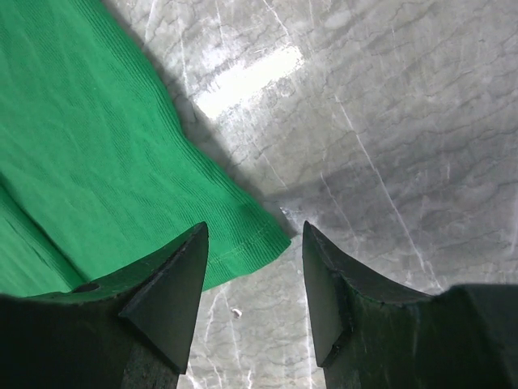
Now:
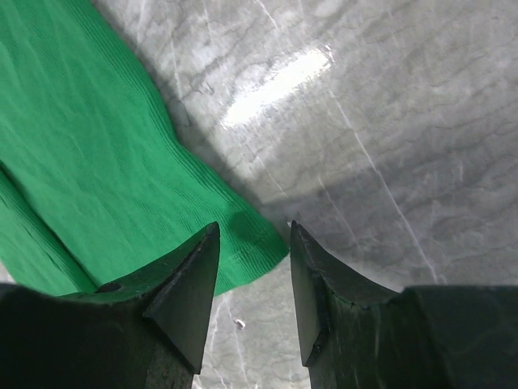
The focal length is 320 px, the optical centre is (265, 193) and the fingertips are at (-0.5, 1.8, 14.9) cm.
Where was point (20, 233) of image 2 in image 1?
[1, 229]
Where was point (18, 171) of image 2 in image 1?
[3, 165]
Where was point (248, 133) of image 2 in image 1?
[254, 132]
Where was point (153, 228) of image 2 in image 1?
[152, 221]
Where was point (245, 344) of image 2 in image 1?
[241, 332]
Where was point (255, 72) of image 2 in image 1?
[265, 75]
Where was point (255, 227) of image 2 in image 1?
[259, 220]
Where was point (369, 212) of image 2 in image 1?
[366, 206]
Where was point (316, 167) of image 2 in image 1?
[318, 164]
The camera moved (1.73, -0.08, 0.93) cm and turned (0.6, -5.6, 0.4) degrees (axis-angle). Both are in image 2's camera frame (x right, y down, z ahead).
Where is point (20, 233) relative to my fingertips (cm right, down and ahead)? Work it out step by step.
In image 1: (1, 229)
Lens distortion: small
Without the rotation = (1, 229) rotated by (-0.6, 5.6, -0.4) degrees = (50, 231)
Disparity in x = 50 − 20 = 30 px
Pixels from centre = 50 − 265 = -215 px
Depth = (focal length × move right − pixels from centre × move ahead) ÷ disparity = (320 × 1.73 − (-215) × 0.93) ÷ 30 = (553.6 − (-199.95)) ÷ 30 = 753.55 ÷ 30 = 25.1 cm
Right of the camera ≈ -19.5 cm
Down from the camera ≈ 3.2 cm
Offset = (right, down, depth) − fingertips = (-19.5, 3.2, 25.1) − (-0.5, 1.8, 14.9) = (-19.0, 1.4, 10.2) cm
Is that point where the fingertips would close? no
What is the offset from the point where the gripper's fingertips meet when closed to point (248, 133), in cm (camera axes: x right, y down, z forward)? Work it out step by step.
In image 1: (254, 132)
Lens distortion: small
Without the rotation = (254, 132) rotated by (-0.6, 5.6, -0.4) degrees = (285, 135)
Disparity in x = 285 − 248 = 37 px
Pixels from centre = 285 − 265 = 20 px
Depth = (focal length × move right − pixels from centre × move ahead) ÷ disparity = (320 × 1.73 − 20 × 0.93) ÷ 37 = (553.6 − 18.6) ÷ 37 = 535 ÷ 37 = 14.5 cm
Right of the camera = (x − centre x) × depth ÷ focal length = (248 − 265) × 14.5 ÷ 320 = -0.8 cm
Down from the camera = (y − centre y) × depth ÷ focal length = (133 − 193) × 14.5 ÷ 320 = -2.7 cm
Offset = (right, down, depth) − fingertips = (-0.8, -2.7, 14.5) − (-0.5, 1.8, 14.9) = (-0.3, -4.5, -0.4) cm
Is that point where the fingertips would close? no
